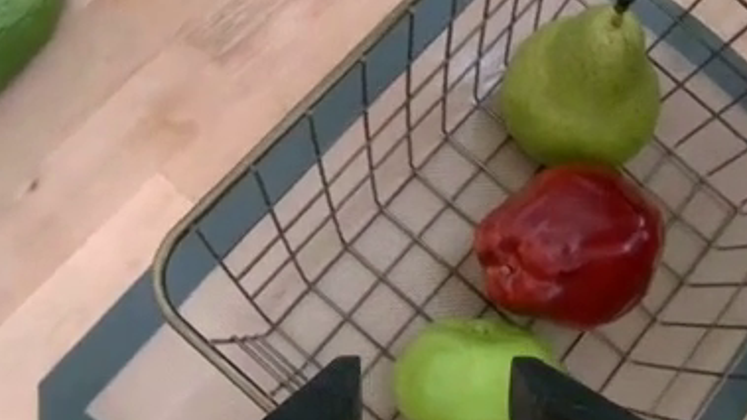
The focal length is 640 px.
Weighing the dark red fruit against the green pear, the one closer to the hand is the dark red fruit.
